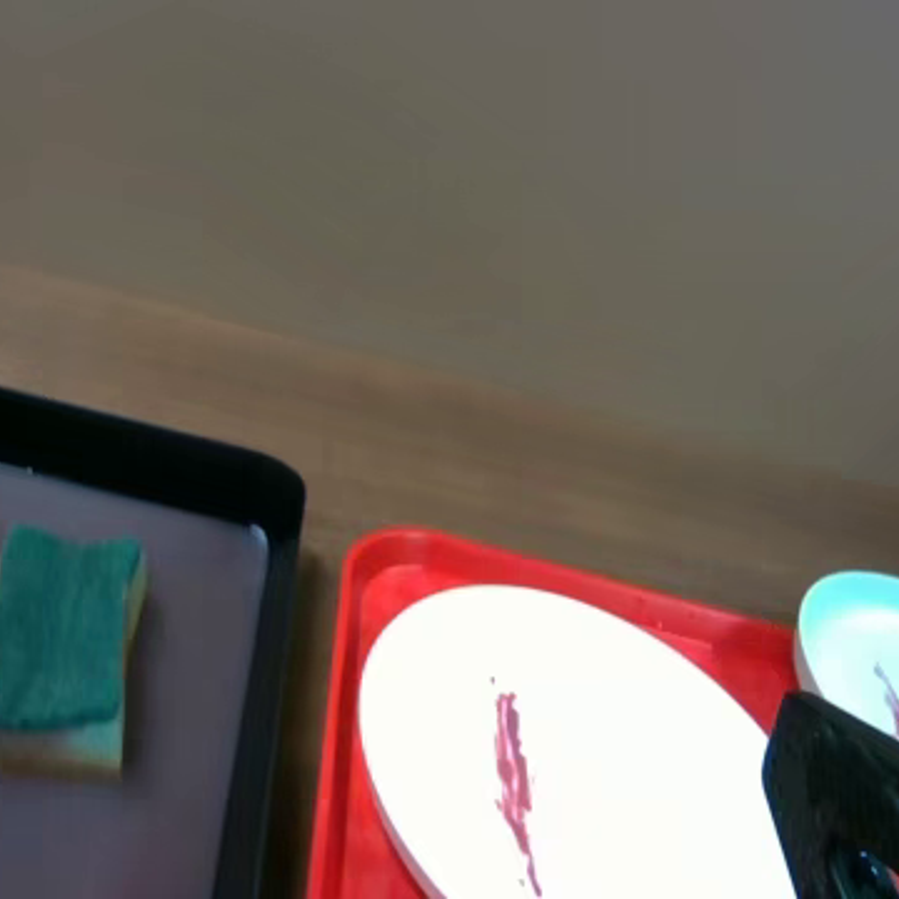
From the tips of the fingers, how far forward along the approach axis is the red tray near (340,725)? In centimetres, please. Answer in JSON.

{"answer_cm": 15.4}

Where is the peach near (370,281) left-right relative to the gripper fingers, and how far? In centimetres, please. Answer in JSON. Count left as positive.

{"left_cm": null}

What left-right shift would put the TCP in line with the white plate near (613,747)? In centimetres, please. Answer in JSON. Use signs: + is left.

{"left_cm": -10.4}

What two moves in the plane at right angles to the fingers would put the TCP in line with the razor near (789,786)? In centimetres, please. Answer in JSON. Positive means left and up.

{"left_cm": null, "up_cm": null}

